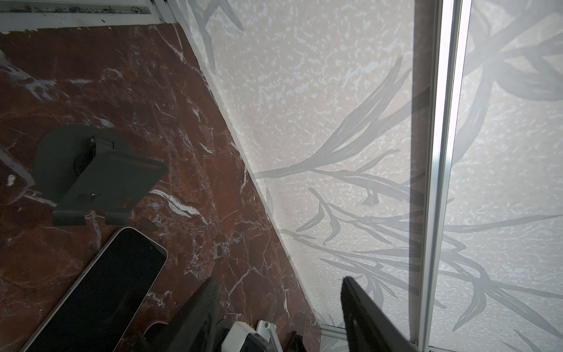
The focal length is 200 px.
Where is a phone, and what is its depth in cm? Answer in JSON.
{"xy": [86, 323], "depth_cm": 19.1}
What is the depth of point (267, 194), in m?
0.562
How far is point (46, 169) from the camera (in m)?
0.182
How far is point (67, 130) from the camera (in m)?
0.197
